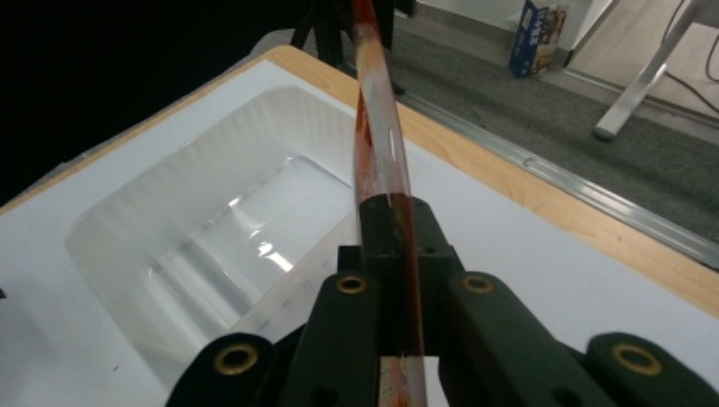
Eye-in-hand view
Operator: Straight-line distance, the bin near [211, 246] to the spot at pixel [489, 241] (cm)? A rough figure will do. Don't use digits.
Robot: Twenty-seven centimetres.
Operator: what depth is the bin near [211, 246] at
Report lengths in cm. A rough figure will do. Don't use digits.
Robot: Thirty-seven centimetres.
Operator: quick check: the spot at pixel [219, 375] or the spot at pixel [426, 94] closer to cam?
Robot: The spot at pixel [219, 375].
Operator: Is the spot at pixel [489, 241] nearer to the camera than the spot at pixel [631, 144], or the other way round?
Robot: The spot at pixel [489, 241].
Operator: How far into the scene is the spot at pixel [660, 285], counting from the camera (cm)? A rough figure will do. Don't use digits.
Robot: Thirty-two centimetres.
